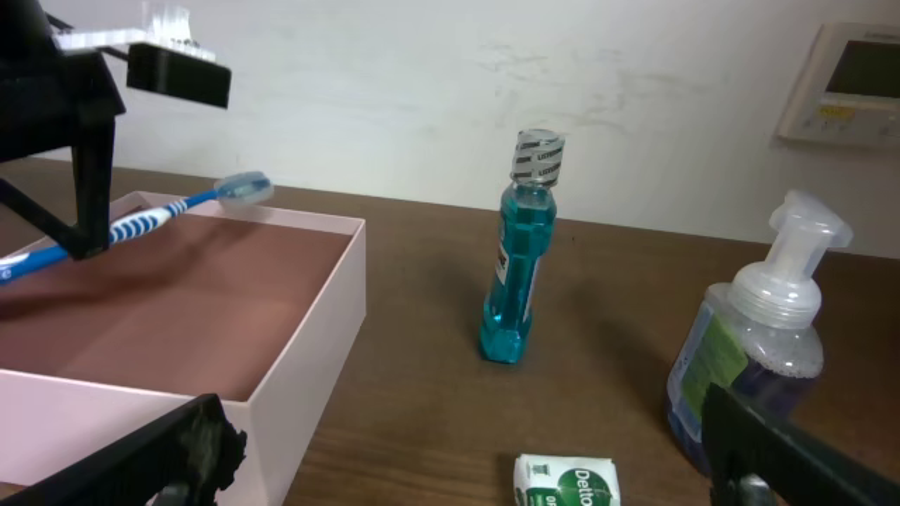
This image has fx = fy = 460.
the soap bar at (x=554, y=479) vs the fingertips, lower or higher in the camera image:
lower
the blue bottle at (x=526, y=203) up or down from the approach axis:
down
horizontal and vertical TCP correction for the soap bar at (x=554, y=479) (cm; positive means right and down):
+5.7, +13.9
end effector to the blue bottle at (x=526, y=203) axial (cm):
21.4
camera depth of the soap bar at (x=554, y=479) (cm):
24.1
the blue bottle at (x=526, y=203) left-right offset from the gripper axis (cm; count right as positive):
+5.1
